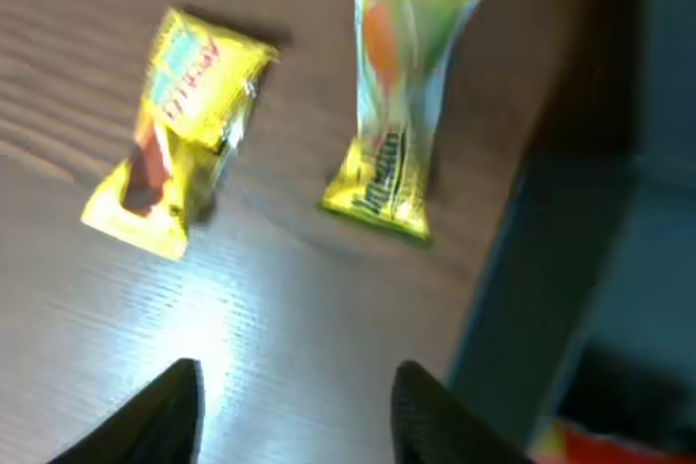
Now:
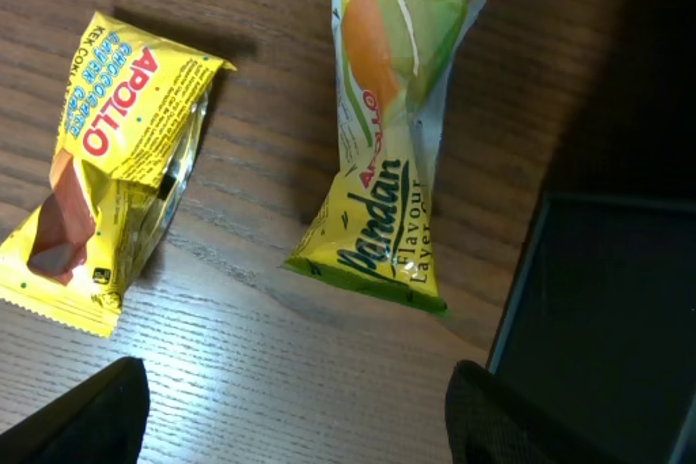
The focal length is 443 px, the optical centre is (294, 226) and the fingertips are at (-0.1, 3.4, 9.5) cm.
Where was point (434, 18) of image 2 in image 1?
[432, 22]
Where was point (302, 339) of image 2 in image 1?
[324, 272]
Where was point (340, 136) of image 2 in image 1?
[358, 109]
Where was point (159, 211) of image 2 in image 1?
[214, 166]
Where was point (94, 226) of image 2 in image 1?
[170, 174]
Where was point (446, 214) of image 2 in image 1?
[444, 172]
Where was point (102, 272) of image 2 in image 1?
[174, 209]
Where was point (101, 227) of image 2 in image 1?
[174, 175]
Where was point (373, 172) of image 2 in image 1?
[380, 135]
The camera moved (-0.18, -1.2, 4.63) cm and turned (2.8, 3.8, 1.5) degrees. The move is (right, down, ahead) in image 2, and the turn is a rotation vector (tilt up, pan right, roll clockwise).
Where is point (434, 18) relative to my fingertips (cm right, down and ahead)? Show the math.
In image 1: (432, 22)
Lens distortion: small
Corrected for the turn = (432, 22) rotated by (-2.8, -3.8, -1.5) degrees = (393, 48)
Parallax in x = 393 − 434 = -41 px
Pixels from centre = 393 − 294 = 99 px
Depth = (focal length × move right − pixels from centre × move ahead) / parallax = (443 × (-0.18) − 99 × 4.63) / (-41) = (-79.74 − 458.37) / (-41) = -538.11 / (-41) = 13.1 cm
Right of the camera = (x − centre x) × depth / focal length = (434 − 294) × 13.1 / 443 = 4.1 cm
Down from the camera = (y − centre y) × depth / focal length = (18 − 226) × 13.1 / 443 = -6.2 cm
Offset = (right, down, depth) − fingertips = (4.1, -6.2, 13.1) − (-0.1, 3.4, 9.5) = (4.2, -9.6, 3.6) cm
Between the fingers? no
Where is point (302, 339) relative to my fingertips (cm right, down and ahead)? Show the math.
In image 1: (324, 272)
Lens distortion: small
Corrected for the turn = (324, 272) rotated by (-2.8, -3.8, -1.5) degrees = (296, 293)
Parallax in y = 293 − 339 = -46 px
Pixels from centre = 293 − 226 = 67 px
Depth = (focal length × move down − pixels from centre × move ahead) / parallax = (443 × (-1.2) − 67 × 4.63) / (-46) = (-531.6 − 310.21) / (-46) = -841.81 / (-46) = 18.3 cm
Right of the camera = (x − centre x) × depth / focal length = (302 − 294) × 18.3 / 443 = 0.3 cm
Down from the camera = (y − centre y) × depth / focal length = (339 − 226) × 18.3 / 443 = 4.7 cm
Offset = (right, down, depth) − fingertips = (0.3, 4.7, 18.3) − (-0.1, 3.4, 9.5) = (0.4, 1.3, 8.8) cm
Between the fingers? no
